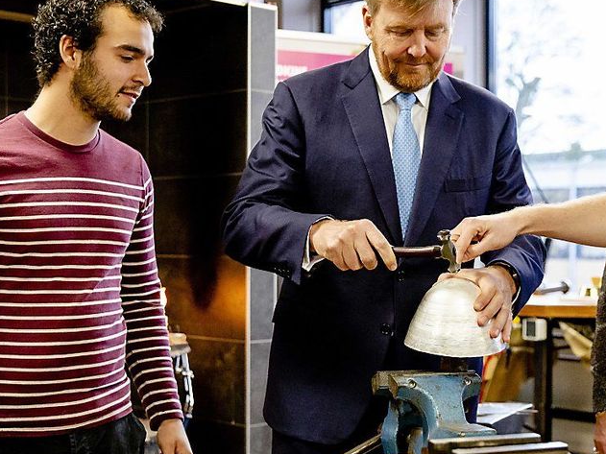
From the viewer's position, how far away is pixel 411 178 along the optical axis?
2018mm

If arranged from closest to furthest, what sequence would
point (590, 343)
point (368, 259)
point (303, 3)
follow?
point (368, 259)
point (590, 343)
point (303, 3)

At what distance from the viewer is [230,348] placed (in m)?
4.72

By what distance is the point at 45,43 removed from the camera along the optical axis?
2.39 metres

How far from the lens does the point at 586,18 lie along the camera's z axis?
5623mm

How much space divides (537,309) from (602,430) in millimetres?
1827

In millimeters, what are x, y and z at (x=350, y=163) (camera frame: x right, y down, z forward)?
(98, -131, 2001)

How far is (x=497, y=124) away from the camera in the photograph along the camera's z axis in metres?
2.13

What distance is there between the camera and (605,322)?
8.40 ft

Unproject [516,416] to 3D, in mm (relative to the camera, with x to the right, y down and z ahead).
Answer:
(728, 647, 3284)

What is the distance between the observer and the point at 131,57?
2428mm

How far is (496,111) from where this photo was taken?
2.14 metres

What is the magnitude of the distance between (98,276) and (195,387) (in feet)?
9.29

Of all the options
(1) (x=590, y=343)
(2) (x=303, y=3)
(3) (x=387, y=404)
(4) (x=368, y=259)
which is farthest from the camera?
(2) (x=303, y=3)

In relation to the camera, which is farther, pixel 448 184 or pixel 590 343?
pixel 590 343

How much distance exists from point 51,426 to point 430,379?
91 cm

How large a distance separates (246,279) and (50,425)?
254 centimetres

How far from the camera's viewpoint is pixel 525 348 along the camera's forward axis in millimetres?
4996

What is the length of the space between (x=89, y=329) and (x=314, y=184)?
0.60m

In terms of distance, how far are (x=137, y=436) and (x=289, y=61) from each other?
9.73 feet

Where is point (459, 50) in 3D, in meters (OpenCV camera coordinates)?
(0.84, -0.95, 5.12)

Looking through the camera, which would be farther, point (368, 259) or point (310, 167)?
point (310, 167)
